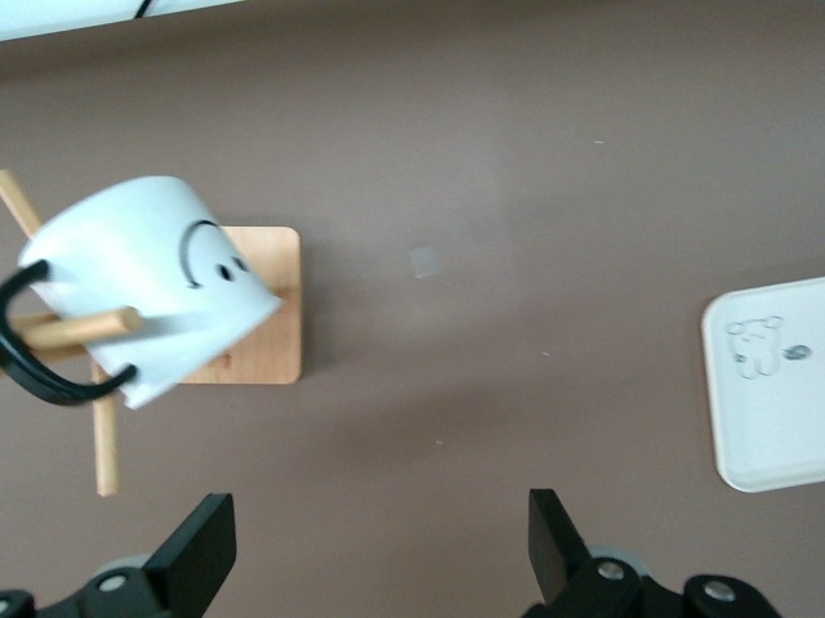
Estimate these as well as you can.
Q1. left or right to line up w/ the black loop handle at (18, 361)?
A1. From what I can see, left.

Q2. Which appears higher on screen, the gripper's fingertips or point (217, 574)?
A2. The gripper's fingertips are higher in the camera image.

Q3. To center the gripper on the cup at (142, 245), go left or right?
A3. Left.

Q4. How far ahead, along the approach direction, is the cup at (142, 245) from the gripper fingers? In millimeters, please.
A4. Something like 75 mm.

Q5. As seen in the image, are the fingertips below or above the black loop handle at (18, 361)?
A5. In the image, the fingertips are below the black loop handle at (18, 361).

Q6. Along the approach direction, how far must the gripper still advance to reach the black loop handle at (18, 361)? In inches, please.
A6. About 1.3 in.

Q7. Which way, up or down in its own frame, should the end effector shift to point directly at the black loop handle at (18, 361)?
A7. The gripper should go up.

